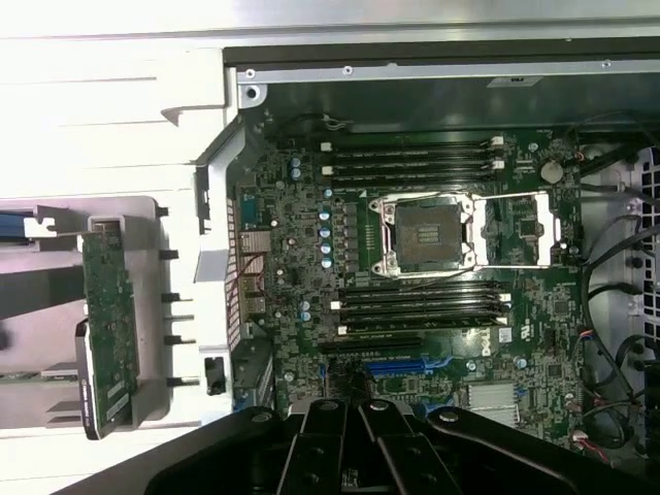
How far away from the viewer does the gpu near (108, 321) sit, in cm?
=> Approx. 31.3 cm
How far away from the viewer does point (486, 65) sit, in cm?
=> Approx. 21.0 cm
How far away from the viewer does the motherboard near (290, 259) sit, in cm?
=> Approx. 35.8 cm
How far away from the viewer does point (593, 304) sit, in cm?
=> Approx. 38.2 cm
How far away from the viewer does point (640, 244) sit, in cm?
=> Approx. 36.8 cm
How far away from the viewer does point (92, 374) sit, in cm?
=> Approx. 29.6 cm
